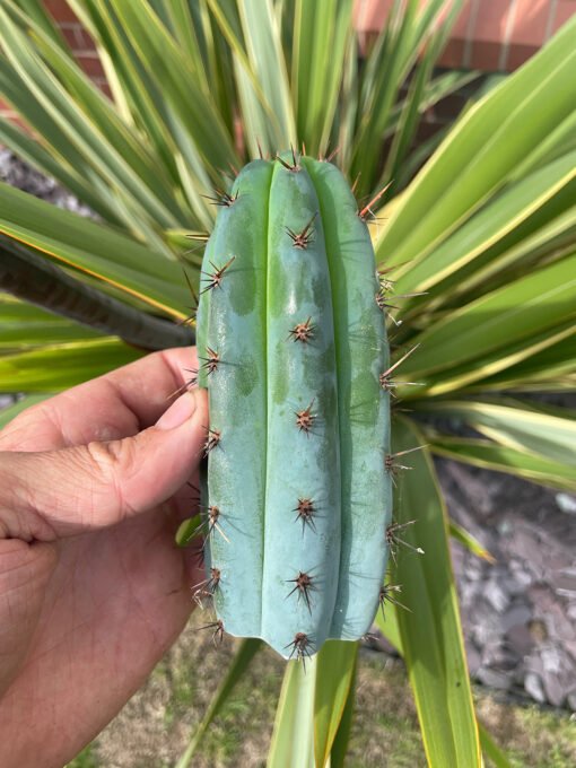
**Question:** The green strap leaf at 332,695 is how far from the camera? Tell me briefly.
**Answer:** The depth of the green strap leaf at 332,695 is 604 mm.

